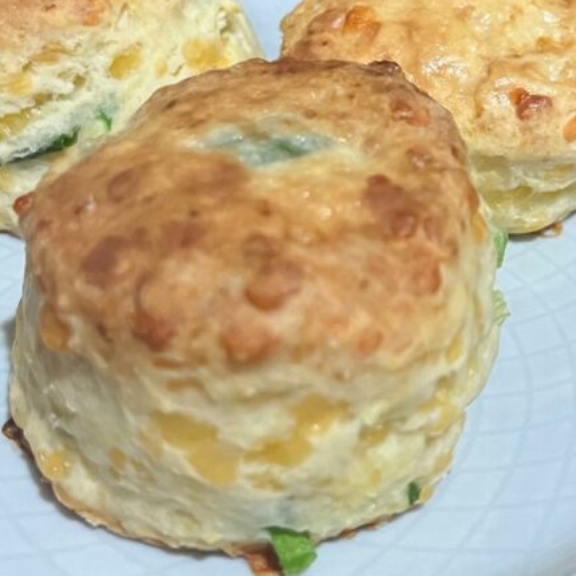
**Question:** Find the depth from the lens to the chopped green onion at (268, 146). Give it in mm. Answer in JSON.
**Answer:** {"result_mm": 236}

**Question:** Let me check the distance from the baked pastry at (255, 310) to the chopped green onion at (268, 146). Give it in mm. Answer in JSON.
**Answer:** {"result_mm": 31}

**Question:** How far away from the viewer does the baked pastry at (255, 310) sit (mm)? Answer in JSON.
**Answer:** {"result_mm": 215}

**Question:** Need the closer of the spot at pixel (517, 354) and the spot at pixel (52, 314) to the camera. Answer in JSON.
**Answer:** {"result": "spot at pixel (52, 314)"}

